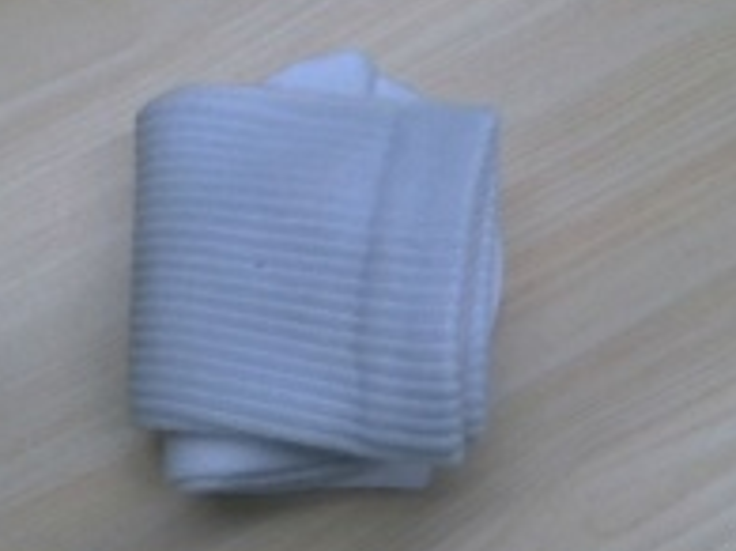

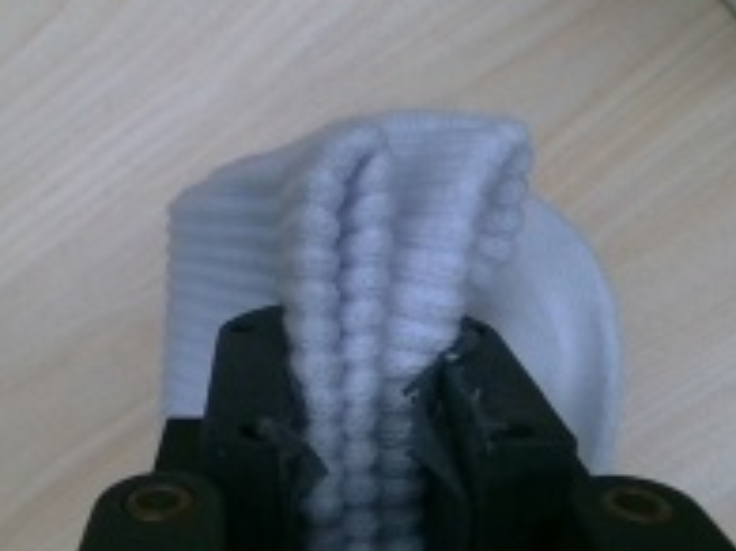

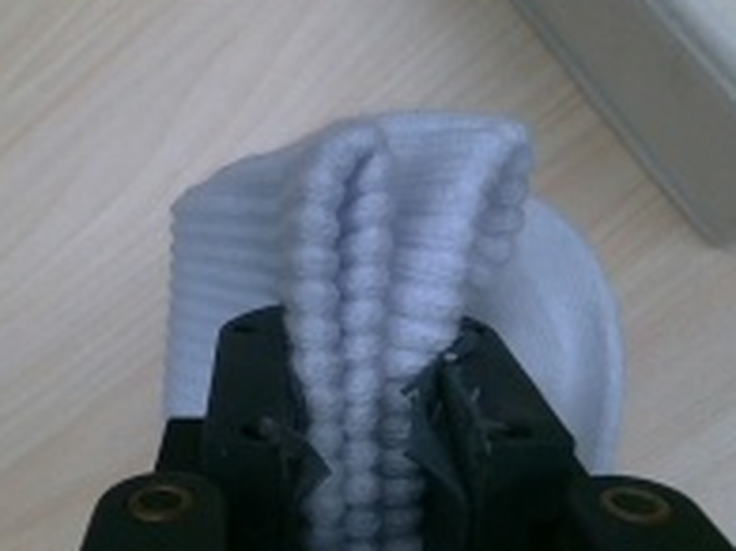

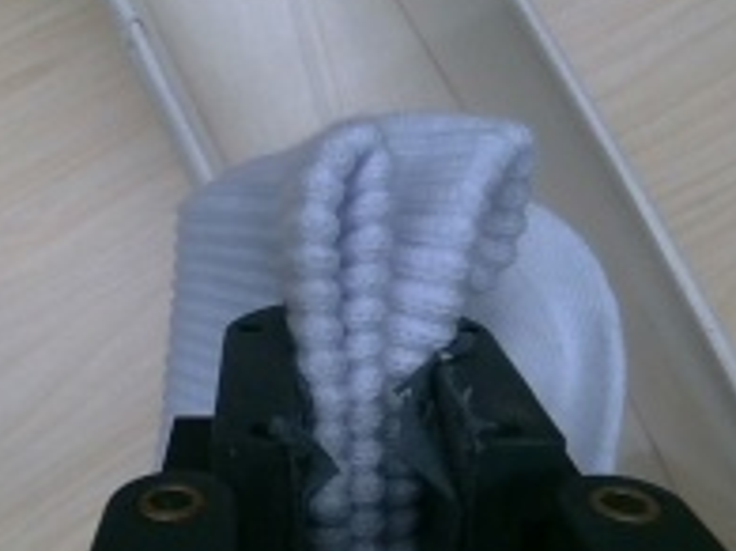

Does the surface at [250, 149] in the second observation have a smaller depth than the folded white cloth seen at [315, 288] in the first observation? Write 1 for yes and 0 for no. 0
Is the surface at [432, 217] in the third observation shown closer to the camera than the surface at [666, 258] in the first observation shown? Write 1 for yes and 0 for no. 1
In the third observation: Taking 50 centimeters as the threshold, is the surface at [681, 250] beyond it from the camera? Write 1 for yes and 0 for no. 0
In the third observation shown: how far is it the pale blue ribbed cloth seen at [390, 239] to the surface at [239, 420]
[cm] 3.5 centimeters
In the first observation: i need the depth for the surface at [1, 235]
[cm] 19.1 centimeters
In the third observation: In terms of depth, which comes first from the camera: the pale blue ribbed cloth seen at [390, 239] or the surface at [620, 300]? the pale blue ribbed cloth seen at [390, 239]
